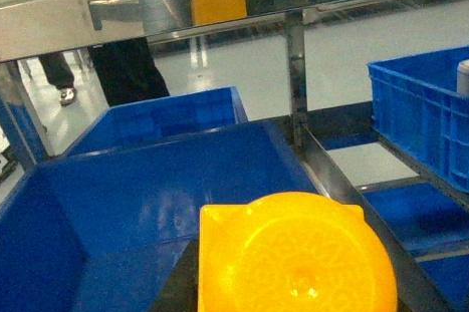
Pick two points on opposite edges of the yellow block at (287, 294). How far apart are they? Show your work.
Physical size ≈ 3.1 cm
Opposite edges: (198, 294), (397, 294)
Apparent size = 397 - 198 = 199 px
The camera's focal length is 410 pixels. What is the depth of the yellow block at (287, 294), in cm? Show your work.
Distance from the camera = focal length * physical size / apparent size = 410 * 3.1 / 199 = 6.4 cm
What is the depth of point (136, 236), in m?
0.632
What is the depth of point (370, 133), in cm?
100.1
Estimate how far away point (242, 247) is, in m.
0.064
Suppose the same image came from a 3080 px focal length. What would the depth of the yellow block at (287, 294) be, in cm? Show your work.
Distance from the camera = focal length * physical size / apparent size = 3080 * 3.1 / 199 = 48.0 cm
